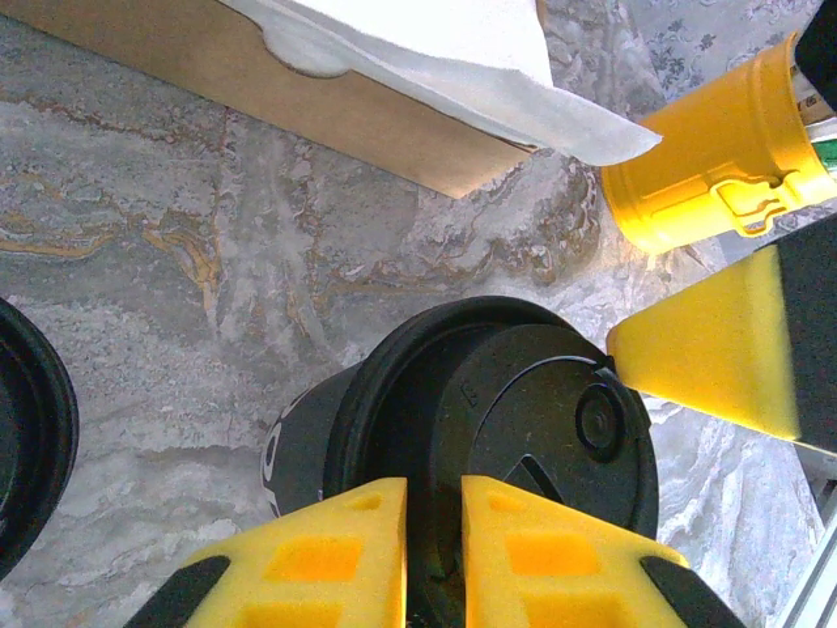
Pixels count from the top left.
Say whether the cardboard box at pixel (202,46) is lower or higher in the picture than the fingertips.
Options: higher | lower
higher
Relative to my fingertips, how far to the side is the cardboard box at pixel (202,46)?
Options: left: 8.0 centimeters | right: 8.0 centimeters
left: 8.0 centimeters
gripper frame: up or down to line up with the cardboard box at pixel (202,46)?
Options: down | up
up
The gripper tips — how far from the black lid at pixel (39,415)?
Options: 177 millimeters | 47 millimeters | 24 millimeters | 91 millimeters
91 millimeters
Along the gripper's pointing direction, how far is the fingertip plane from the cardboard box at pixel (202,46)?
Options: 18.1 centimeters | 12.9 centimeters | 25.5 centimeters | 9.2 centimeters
12.9 centimeters
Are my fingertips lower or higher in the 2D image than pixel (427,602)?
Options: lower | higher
higher
